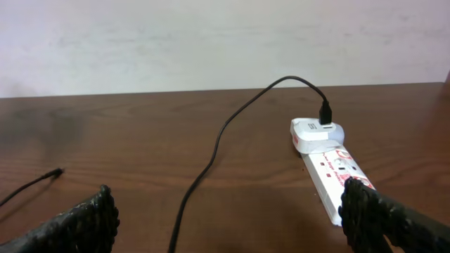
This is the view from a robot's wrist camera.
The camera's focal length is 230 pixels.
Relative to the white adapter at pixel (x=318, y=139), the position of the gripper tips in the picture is lower.
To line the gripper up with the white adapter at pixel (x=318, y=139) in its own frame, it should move 13 cm right and 8 cm down.
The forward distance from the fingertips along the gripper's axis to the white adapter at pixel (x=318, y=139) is 21 cm.
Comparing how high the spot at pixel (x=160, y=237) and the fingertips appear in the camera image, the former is lower.
